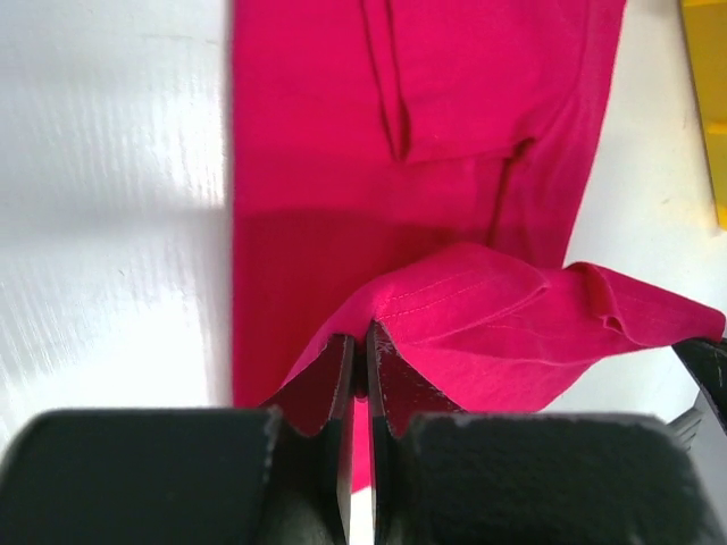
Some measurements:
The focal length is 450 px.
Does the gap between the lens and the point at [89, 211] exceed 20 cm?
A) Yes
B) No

B

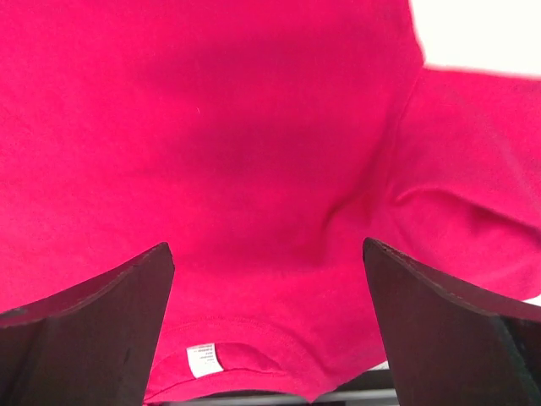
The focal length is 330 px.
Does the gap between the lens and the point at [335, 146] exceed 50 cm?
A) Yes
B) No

B

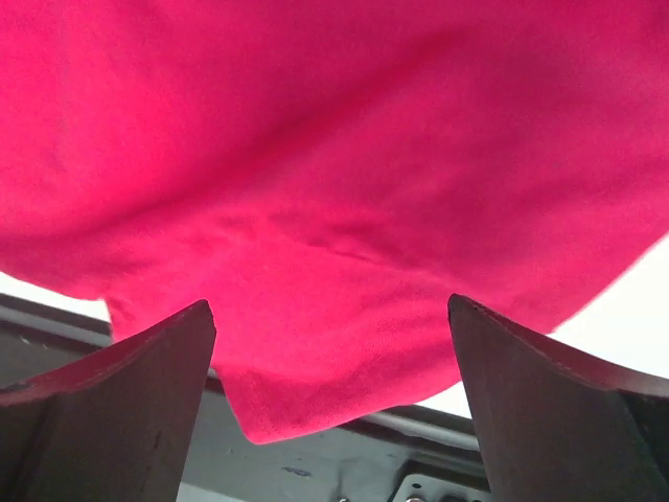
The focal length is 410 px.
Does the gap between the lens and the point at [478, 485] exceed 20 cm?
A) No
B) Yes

B

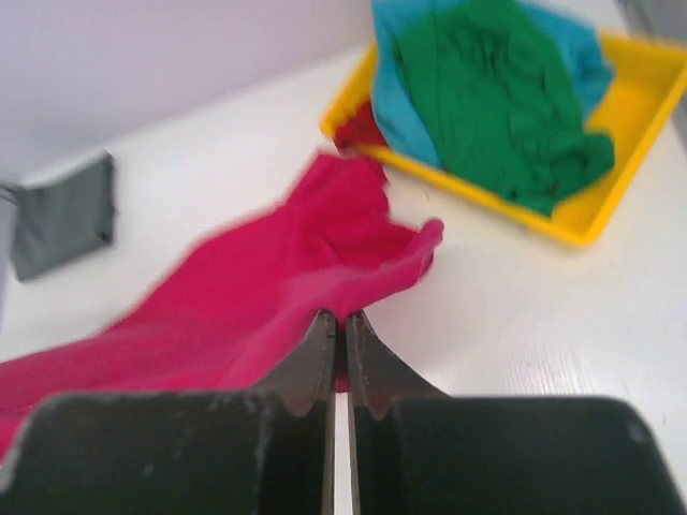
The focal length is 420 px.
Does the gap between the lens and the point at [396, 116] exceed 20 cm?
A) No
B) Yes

B

